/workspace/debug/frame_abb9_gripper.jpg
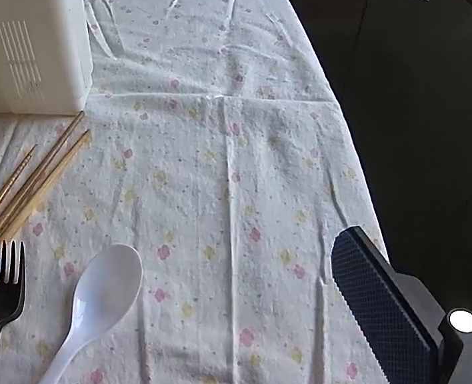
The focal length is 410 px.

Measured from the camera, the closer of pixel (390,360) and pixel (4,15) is pixel (390,360).
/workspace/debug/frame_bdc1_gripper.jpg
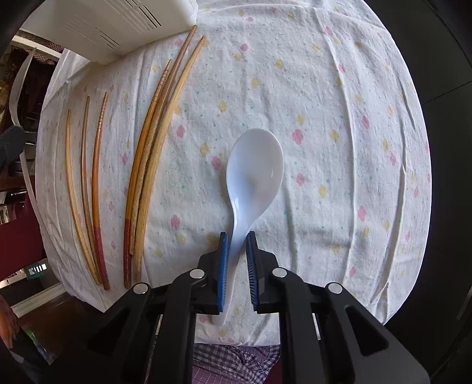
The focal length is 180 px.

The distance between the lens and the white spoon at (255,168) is 12 cm.
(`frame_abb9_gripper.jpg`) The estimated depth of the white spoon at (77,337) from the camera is 21 cm.
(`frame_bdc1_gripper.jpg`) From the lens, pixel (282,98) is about 12 cm away.
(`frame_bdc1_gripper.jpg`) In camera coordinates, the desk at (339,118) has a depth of 11 cm.
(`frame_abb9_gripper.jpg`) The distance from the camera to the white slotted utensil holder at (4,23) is 24 cm.
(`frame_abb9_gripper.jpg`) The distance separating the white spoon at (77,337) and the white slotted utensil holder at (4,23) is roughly 22 cm.
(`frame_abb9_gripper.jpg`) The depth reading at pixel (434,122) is 60 cm.
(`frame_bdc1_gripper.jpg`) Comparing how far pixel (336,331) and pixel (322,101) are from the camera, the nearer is pixel (336,331).
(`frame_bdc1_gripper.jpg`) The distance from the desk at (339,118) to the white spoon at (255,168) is 8 cm.
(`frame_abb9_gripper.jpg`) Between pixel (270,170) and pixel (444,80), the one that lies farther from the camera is pixel (444,80).
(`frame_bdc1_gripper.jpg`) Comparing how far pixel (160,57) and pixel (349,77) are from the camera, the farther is pixel (160,57).
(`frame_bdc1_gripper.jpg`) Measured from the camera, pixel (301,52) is 11 cm away.
